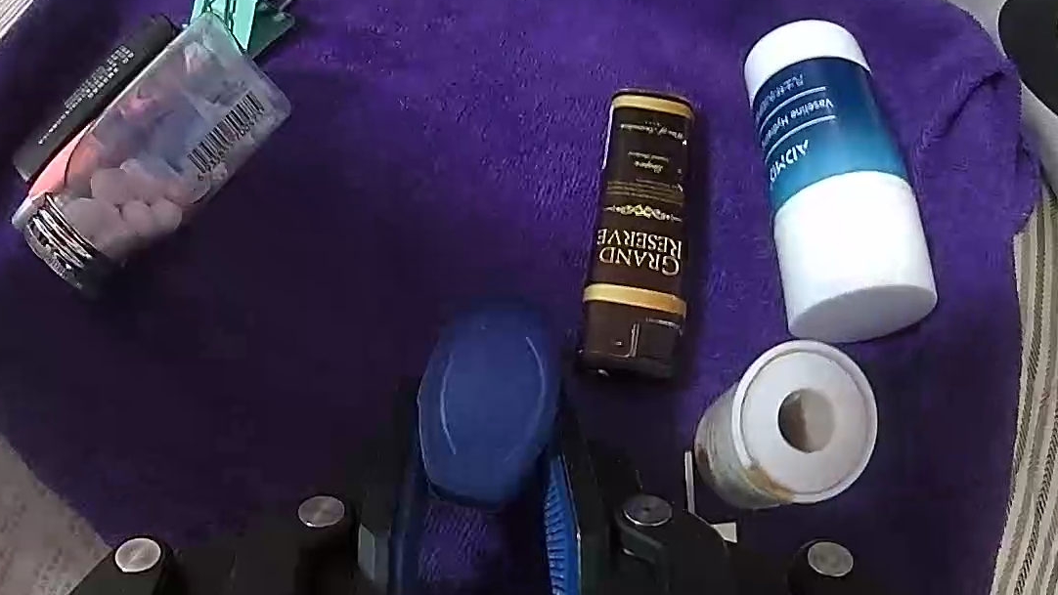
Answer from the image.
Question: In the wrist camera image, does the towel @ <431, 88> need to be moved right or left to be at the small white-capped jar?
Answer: Right.

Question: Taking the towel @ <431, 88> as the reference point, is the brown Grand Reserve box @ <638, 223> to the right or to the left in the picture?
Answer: Right.

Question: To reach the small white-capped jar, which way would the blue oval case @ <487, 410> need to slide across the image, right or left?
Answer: Right.

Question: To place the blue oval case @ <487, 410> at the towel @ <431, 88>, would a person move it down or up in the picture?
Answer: Up.

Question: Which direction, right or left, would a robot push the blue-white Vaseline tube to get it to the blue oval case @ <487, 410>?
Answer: Left.

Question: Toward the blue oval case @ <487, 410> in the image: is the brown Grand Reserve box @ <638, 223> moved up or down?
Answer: Down.

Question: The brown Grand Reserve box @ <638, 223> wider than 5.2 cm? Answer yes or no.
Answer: No.

